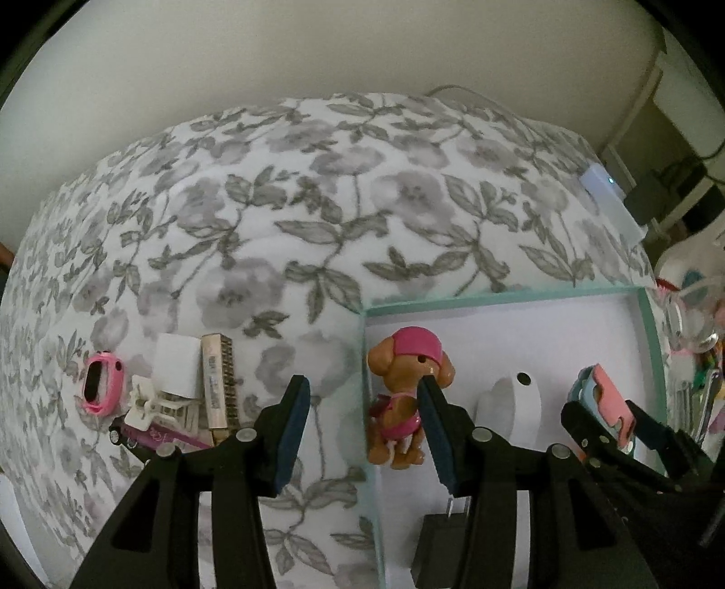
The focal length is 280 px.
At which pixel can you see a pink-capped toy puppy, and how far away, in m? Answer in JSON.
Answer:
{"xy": [406, 390], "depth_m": 0.131}

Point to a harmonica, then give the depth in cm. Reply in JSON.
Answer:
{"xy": [220, 385], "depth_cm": 15.8}

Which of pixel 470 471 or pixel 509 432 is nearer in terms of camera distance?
pixel 470 471

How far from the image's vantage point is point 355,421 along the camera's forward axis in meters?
0.170

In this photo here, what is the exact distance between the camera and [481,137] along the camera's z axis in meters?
0.262

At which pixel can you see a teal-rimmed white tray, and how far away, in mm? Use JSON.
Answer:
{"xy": [499, 301], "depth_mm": 173}

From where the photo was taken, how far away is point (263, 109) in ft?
0.937

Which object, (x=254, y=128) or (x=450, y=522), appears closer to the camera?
(x=450, y=522)

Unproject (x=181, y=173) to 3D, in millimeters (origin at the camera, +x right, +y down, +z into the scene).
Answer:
(-214, -164, 250)

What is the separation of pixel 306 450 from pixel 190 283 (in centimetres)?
16.2

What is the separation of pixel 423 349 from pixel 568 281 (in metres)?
0.177

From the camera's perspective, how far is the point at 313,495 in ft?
0.502

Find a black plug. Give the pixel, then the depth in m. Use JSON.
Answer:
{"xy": [440, 544], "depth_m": 0.116}

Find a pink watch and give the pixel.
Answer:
[102,383]

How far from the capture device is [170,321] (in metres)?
0.192

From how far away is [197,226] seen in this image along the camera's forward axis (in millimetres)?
221

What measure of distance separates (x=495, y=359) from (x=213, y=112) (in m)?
0.475

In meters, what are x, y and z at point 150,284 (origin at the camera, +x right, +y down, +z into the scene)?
(-0.195, -0.025, 0.203)

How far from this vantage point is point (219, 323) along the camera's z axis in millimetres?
191

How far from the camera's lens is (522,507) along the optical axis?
0.141 m

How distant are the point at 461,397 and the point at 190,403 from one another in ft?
0.604

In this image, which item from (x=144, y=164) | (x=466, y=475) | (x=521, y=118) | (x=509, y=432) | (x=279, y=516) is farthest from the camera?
(x=521, y=118)
